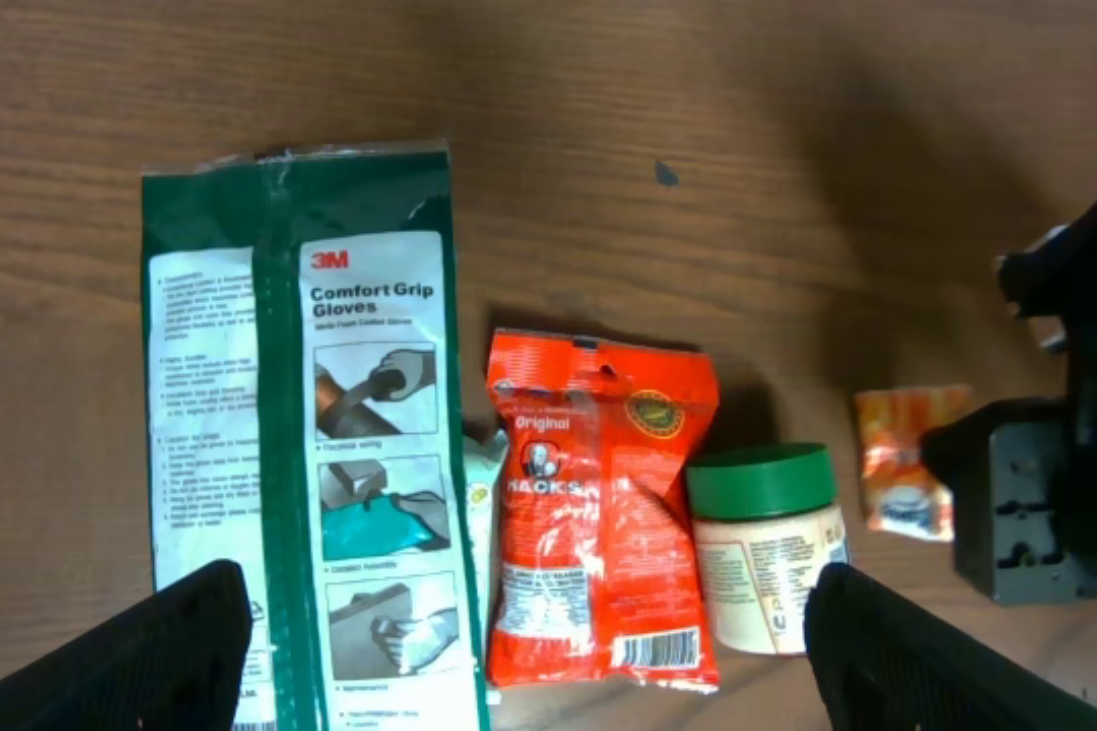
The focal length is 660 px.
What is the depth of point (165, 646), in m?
0.079
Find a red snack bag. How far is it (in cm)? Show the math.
Location: (606, 405)
Edges: (603, 342), (603, 677)
Size in pixels = 677 − 342 = 335 px
Actual size ≈ 15.2 cm
Distance = focal length × actual size ÷ size in pixels = 660 × 15.2 ÷ 335 = 29.9 cm
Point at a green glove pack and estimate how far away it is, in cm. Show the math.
Location: (299, 244)
Edges: (151, 459), (460, 434)
Size in pixels = √((460 − 151)² + (459 − 434)²) = 310 px
Actual size ≈ 13.0 cm
Distance = focal length × actual size ÷ size in pixels = 660 × 13.0 ÷ 310 = 27.7 cm
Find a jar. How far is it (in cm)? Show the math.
Location: (768, 518)
Edges: (700, 561), (845, 540)
Size in pixels = √((845 − 700)² + (561 − 540)²) = 147 px
Actual size ≈ 6.2 cm
Distance = focal length × actual size ÷ size in pixels = 660 × 6.2 ÷ 147 = 27.8 cm
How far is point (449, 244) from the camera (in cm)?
28.5
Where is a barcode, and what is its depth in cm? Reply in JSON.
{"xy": [669, 648], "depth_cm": 29.8}
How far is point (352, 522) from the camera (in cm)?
26.2
